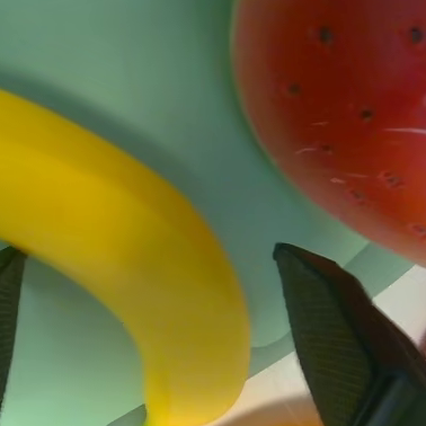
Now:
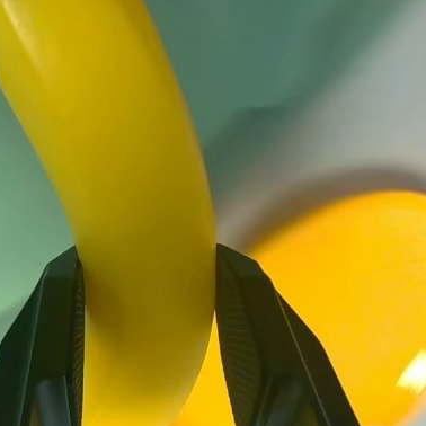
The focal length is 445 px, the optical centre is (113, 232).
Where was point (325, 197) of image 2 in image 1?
[275, 421]
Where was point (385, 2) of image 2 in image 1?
[367, 270]
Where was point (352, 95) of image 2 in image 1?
hidden
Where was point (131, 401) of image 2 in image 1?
out of view
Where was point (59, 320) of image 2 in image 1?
on the gripper
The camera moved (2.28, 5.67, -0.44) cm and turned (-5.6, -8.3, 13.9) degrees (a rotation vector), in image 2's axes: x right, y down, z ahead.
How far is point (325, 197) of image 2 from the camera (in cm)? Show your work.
Match in image 1: (275, 421)
Lens distortion: small
With the camera's turn undone = (275, 421) rotated by (5.6, 8.3, -13.9) degrees = (384, 330)
Shift in y = 330 − 197 = 133 px
Pixels from centre = 330 − 232 = 98 px
Depth = (focal length × move down − pixels from centre × move ahead) / shift = (445 × 5.67 − 98 × (-0.44)) / 133 = (2523.15 − (-43.12)) / 133 = 2566.27 / 133 = 19.3 cm
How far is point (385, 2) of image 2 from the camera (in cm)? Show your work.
Match in image 1: (367, 270)
Lens distortion: too large to triangulate
Depth by eye ≈ 16.3 cm
